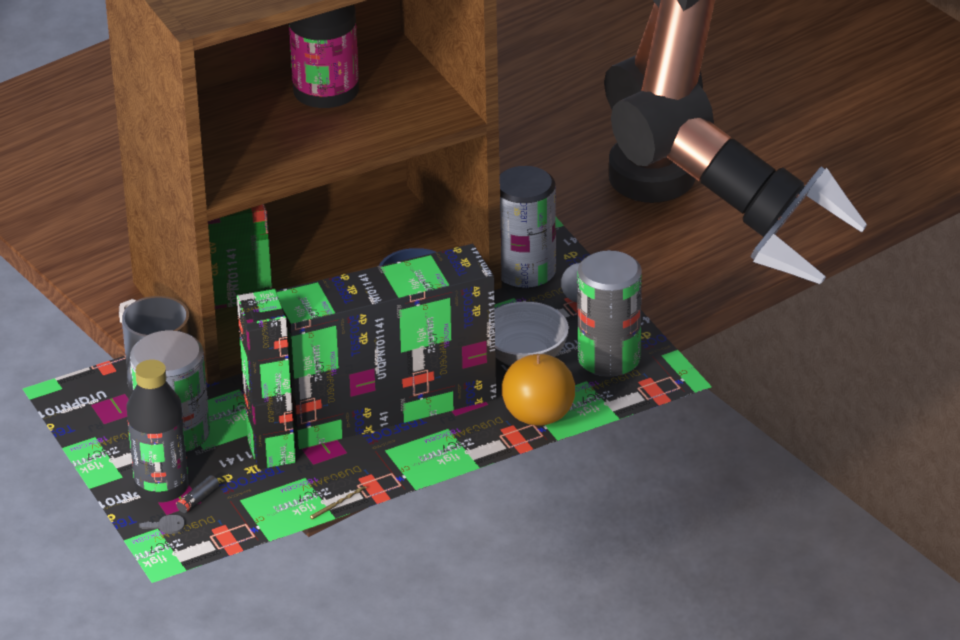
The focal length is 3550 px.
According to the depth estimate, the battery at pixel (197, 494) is 3.56 m from the camera.
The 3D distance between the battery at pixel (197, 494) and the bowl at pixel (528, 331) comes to 0.43 m.
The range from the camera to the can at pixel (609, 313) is 3.66 m.
